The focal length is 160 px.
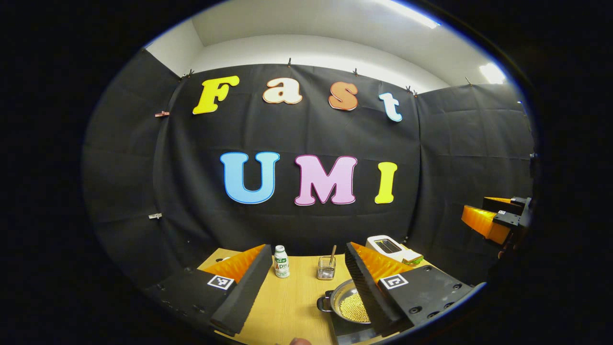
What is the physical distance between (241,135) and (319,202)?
58.9 centimetres

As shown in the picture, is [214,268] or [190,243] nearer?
[214,268]

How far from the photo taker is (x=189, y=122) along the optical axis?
2.268 ft

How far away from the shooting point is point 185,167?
2.278 ft

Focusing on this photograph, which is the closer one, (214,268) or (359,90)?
(214,268)

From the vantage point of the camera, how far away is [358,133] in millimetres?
843

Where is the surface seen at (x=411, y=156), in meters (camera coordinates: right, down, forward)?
(0.741, -0.156, 0.897)

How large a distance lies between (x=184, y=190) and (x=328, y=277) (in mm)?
926

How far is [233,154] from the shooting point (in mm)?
747

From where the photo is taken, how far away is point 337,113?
0.83 m

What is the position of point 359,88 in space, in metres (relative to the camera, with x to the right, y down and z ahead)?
(0.364, -0.679, 0.852)

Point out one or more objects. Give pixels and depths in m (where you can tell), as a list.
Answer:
- wire holder [326,268]
- small white bottle [281,261]: 0.530 m
- wooden table [287,306]
- black induction cooktop [343,330]
- steel pot [352,305]

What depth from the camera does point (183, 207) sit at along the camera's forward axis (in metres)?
0.69

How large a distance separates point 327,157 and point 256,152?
1.256ft

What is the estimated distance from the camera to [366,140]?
849 millimetres

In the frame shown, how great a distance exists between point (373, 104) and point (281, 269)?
1.19 m

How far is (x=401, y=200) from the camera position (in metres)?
0.89

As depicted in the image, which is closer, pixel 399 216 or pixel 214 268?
pixel 214 268
